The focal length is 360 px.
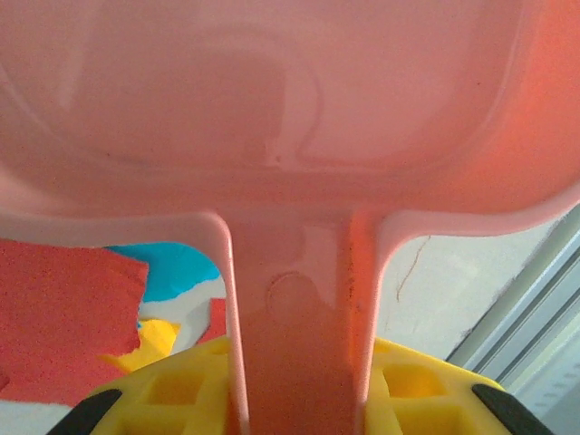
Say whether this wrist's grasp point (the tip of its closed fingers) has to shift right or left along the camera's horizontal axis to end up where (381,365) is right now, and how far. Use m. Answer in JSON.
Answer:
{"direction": "right", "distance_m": 0.017}

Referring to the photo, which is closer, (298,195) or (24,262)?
(298,195)

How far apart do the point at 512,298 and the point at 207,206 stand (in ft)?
0.65

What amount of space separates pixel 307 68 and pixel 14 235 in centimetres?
7.0

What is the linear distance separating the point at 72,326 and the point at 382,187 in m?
0.12

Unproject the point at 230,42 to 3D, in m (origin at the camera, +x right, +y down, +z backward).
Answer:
(-0.014, -0.042, -0.085)

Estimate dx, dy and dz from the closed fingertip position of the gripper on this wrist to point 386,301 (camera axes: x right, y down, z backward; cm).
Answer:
(4.4, 0.5, -7.4)

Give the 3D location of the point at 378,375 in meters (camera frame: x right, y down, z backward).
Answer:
(0.017, 0.031, -0.069)

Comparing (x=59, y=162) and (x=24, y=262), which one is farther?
(x=24, y=262)

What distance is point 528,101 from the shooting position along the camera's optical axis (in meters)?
0.08

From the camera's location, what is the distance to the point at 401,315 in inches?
6.93

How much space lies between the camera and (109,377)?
142 mm

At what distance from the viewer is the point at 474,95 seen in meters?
0.09

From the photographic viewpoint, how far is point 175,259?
12.5 centimetres

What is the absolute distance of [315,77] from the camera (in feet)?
0.29

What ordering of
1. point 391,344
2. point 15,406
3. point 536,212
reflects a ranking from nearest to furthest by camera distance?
point 536,212 < point 391,344 < point 15,406

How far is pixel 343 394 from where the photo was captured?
6.4 cm

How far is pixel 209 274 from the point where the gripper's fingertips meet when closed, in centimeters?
5.1

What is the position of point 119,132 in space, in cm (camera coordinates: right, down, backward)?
(-4.0, -2.0, -8.3)

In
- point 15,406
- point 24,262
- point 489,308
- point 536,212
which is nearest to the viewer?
point 536,212

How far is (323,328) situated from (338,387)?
0.038 feet

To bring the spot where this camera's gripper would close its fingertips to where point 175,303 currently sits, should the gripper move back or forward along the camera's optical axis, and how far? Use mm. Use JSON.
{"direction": "forward", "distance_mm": 41}

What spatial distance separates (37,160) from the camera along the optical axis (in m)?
0.07

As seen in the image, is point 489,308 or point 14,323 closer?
point 14,323

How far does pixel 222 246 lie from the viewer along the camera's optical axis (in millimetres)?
55

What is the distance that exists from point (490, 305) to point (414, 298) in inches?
2.14

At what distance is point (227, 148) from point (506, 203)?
6.1cm
